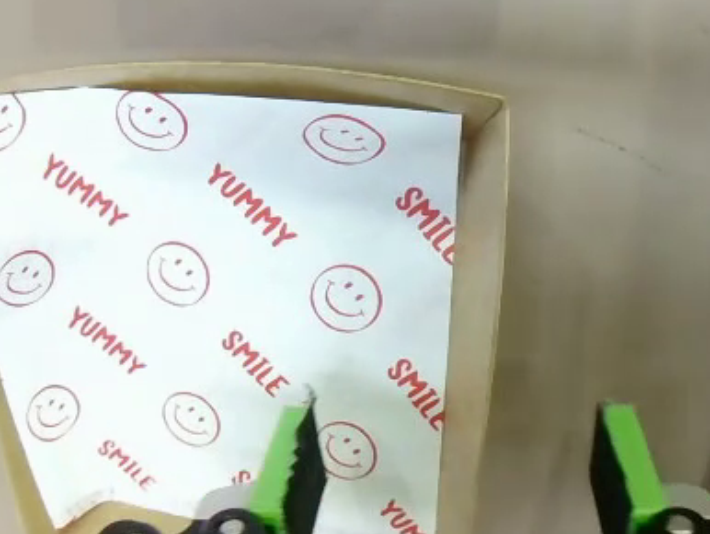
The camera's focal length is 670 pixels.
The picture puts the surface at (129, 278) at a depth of 17.1 centimeters.
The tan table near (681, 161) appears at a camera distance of 14.2 centimeters.
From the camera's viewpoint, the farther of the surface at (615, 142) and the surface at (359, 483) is the surface at (359, 483).
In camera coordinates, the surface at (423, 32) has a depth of 14.8 centimeters.
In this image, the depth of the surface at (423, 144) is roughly 14.6 centimeters.
